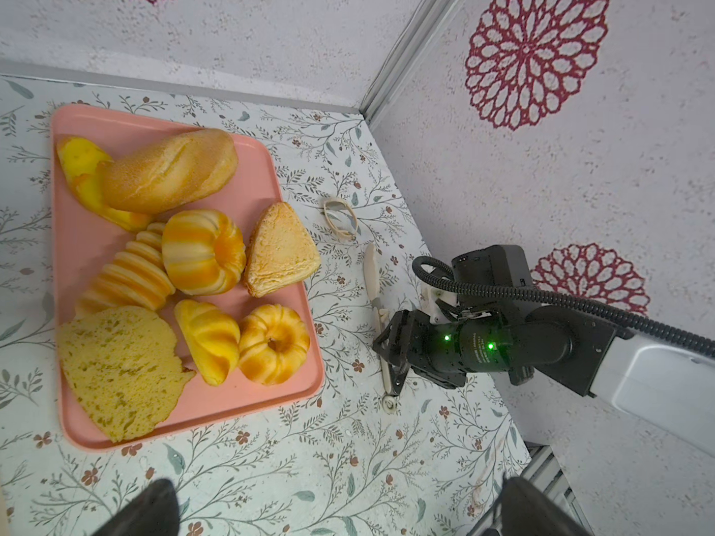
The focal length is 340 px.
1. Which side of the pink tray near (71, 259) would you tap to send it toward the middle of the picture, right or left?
left
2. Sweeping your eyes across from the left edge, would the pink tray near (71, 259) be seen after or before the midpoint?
before
